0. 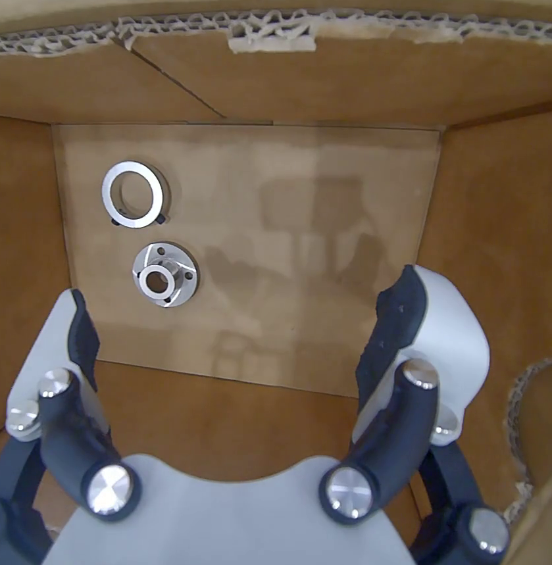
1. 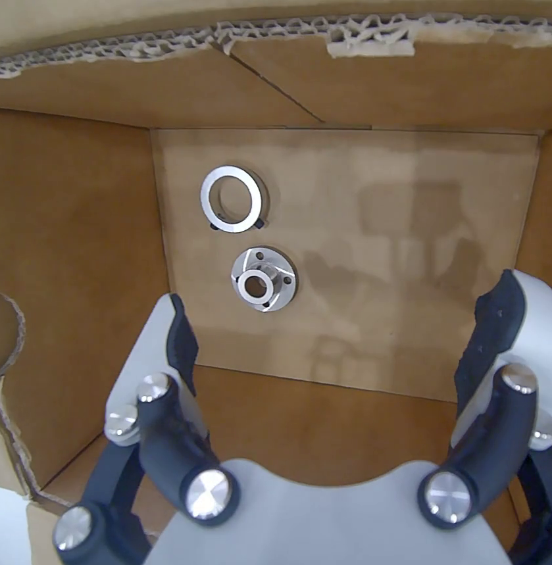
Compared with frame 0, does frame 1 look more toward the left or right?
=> left
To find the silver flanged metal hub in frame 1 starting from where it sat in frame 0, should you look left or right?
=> right
